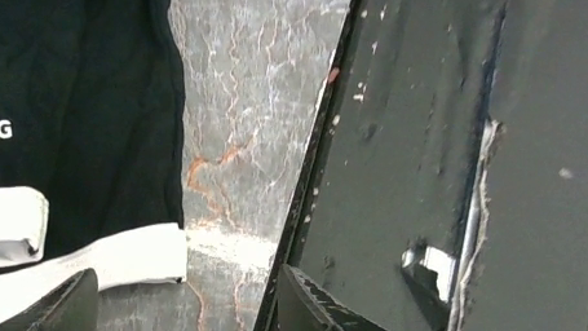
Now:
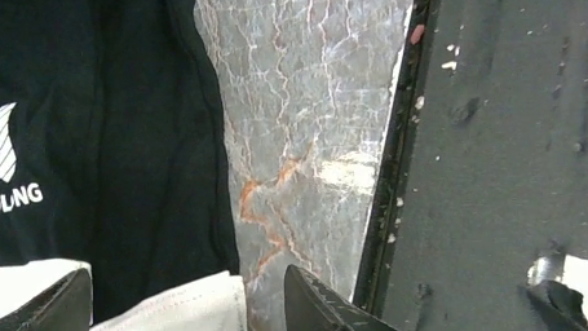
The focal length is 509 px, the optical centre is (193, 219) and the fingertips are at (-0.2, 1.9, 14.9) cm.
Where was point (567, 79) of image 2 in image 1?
[434, 123]
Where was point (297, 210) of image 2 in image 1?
[235, 186]
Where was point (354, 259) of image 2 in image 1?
[277, 232]
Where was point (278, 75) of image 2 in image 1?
[230, 78]
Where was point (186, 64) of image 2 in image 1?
[160, 51]
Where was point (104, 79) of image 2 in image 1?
[81, 47]
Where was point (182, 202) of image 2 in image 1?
[142, 162]
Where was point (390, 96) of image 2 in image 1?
[315, 111]
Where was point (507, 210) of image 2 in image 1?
[390, 208]
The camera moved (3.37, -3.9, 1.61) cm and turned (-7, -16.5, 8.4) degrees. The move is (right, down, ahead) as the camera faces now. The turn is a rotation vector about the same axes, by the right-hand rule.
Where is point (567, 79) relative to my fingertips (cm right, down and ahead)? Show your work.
Match in image 1: (434, 123)
Lens distortion: small
Corrected for the turn = (434, 123) rotated by (7, 16.5, -8.4) degrees = (636, -28)
Parallax in y = -28 - 79 = -107 px
Pixels from centre = -28 - 219 = -247 px
Depth = (focal length * move down - pixels from centre * move ahead) / parallax = (509 * (-3.9) - (-247) * 1.61) / (-107) = (-1985.1 - (-397.67)) / (-107) = -1587.43 / (-107) = 14.8 cm
Right of the camera ~ 11.0 cm
Down from the camera ~ -4.2 cm
From the fingertips = (right, down, depth) - fingertips = (11.0, -4.2, 14.8) - (-0.2, 1.9, 14.9) = (11.2, -6.1, -0.1) cm
If I closed now, would that point be between the fingertips? no
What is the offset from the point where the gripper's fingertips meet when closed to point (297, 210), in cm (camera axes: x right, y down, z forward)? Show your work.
Match in image 1: (235, 186)
Lens distortion: small
Corrected for the turn = (235, 186) rotated by (7, 16.5, -8.4) degrees = (382, 100)
Parallax in y = 100 - 210 = -110 px
Pixels from centre = 100 - 219 = -119 px
Depth = (focal length * move down - pixels from centre * move ahead) / parallax = (509 * (-3.9) - (-119) * 1.61) / (-110) = (-1985.1 - (-191.59)) / (-110) = -1793.51 / (-110) = 16.3 cm
Right of the camera = (x - centre x) * depth / focal length = (297 - 193) * 16.3 / 509 = 3.3 cm
Down from the camera = (y - centre y) * depth / focal length = (210 - 219) * 16.3 / 509 = -0.3 cm
From the fingertips = (right, down, depth) - fingertips = (3.3, -0.3, 16.3) - (-0.2, 1.9, 14.9) = (3.5, -2.2, 1.4) cm
If I closed now, would that point be between the fingertips? no
